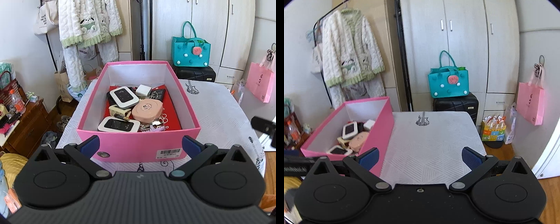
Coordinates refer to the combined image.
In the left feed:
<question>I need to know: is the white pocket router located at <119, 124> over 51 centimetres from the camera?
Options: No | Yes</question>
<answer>No</answer>
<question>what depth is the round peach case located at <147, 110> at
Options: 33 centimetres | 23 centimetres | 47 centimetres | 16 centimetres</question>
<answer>33 centimetres</answer>
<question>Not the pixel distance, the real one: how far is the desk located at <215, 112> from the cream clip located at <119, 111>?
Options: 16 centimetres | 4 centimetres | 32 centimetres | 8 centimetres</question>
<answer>32 centimetres</answer>
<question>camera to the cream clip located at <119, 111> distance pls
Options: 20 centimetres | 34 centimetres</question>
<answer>34 centimetres</answer>
